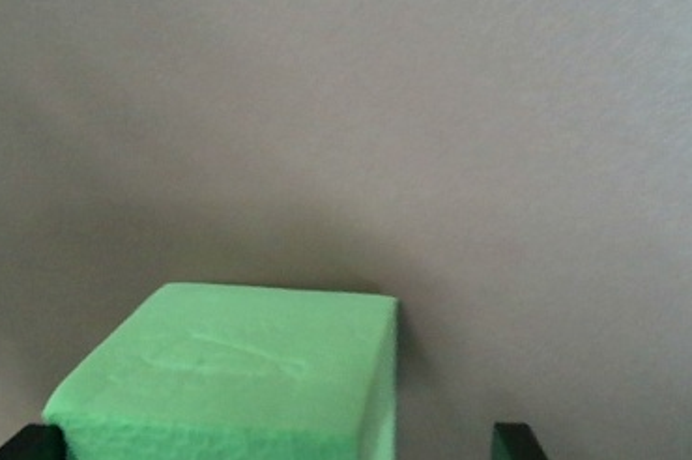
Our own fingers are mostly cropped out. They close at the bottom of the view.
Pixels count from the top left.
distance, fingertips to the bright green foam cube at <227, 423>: 1.5 inches
